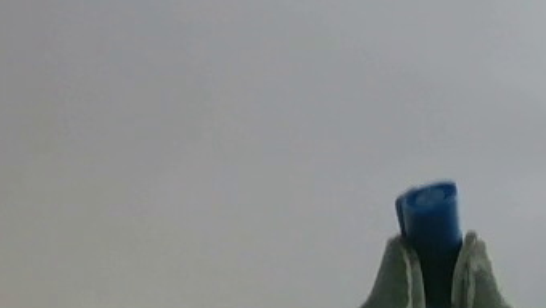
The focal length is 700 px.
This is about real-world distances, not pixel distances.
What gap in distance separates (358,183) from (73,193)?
321 millimetres

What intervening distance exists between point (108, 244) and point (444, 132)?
0.41 metres

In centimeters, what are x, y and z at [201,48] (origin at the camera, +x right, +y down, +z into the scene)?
(-7.7, -12.1, 84.7)

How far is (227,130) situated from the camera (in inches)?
33.33

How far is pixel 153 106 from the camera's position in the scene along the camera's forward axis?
2.780 ft

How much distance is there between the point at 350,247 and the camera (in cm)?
84.6

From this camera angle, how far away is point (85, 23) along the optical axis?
84.8cm

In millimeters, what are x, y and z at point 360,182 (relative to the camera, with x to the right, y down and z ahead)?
(107, 34, 846)

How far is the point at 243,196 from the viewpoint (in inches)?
33.33

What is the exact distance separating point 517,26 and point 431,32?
11.5 cm

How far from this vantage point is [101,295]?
847 millimetres

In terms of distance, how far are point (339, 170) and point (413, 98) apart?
0.13 m

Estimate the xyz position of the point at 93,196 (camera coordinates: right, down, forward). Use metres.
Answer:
(-0.194, 0.048, 0.847)

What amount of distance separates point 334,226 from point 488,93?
25.5cm

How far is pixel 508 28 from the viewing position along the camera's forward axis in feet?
2.77

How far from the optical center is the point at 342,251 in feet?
2.78

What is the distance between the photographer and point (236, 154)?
84.6 centimetres

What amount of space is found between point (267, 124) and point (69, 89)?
218 mm
